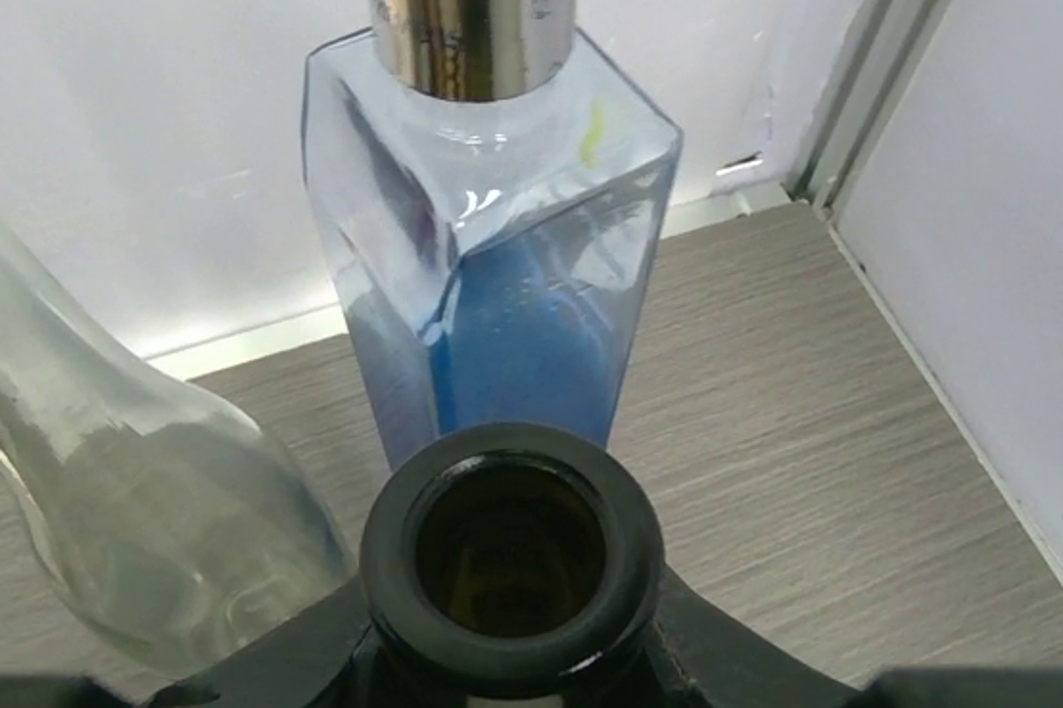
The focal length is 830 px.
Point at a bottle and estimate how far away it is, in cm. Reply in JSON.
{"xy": [490, 144], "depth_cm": 13.8}
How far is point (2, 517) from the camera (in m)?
0.405
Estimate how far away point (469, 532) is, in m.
0.108
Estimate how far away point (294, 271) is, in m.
0.440
